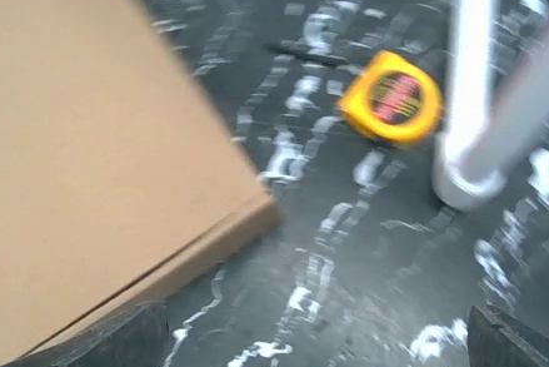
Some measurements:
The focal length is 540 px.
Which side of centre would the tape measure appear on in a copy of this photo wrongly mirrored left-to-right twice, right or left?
Right.

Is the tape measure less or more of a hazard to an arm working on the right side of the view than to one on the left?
More.

